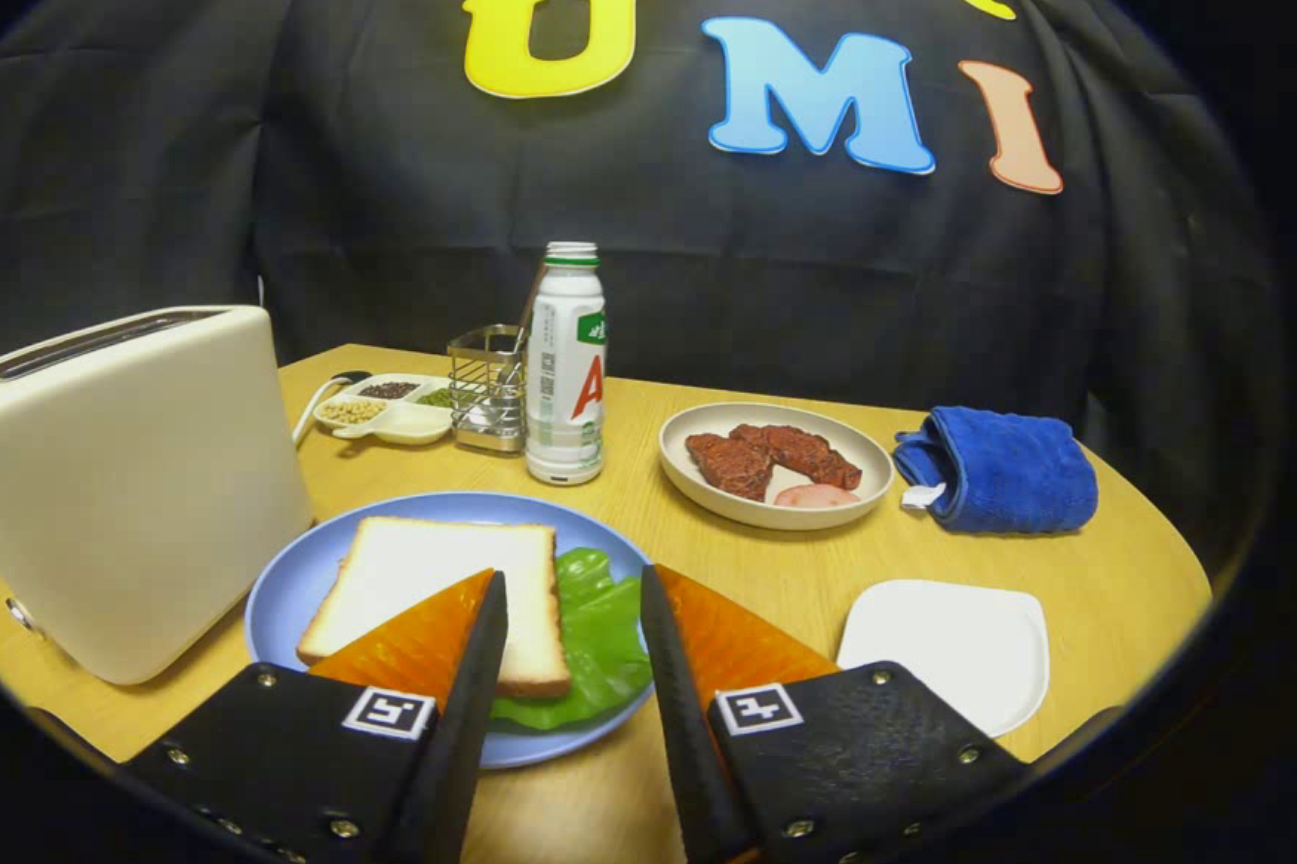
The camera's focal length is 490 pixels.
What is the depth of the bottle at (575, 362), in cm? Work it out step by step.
True span: about 6.0 cm
Opposite edges: (526, 361), (606, 364)
Apparent span = sqrt((606 - 526)^2 + (364 - 361)^2) = 80 px
Distance = focal length * true span / apparent span = 490 * 6.0 / 80 = 36.8 cm
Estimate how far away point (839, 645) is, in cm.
20.3
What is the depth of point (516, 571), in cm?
19.2
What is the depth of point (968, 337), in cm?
58.0
